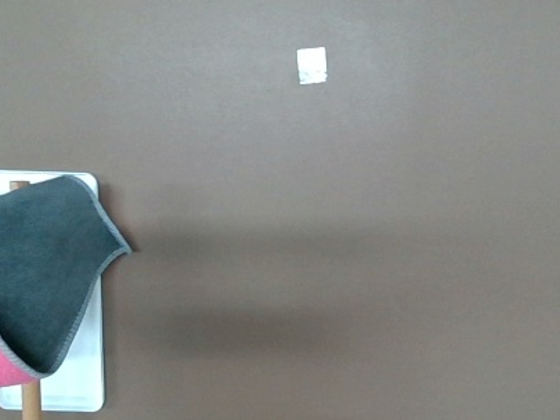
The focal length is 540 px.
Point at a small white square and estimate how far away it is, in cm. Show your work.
Pixel: (311, 67)
Edges: (310, 49), (313, 83)
Size in the image = √((313 - 310)² + (83 - 49)²) = 34 px
Physical size ≈ 3.0 cm
Depth = focal length × physical size / size in the image = 540 × 3.0 / 34 = 47.6 cm
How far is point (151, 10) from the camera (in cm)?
47.2
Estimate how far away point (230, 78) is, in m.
0.485
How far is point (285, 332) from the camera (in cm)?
53.3
